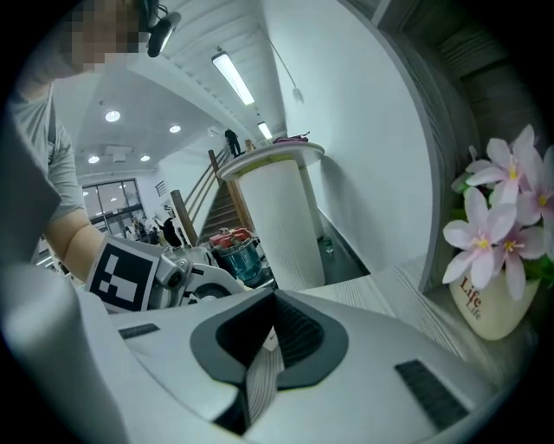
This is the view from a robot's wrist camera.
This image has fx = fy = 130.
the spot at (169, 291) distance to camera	11 centimetres.
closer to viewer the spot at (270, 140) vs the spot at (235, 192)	The spot at (235, 192).
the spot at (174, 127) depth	394 centimetres.
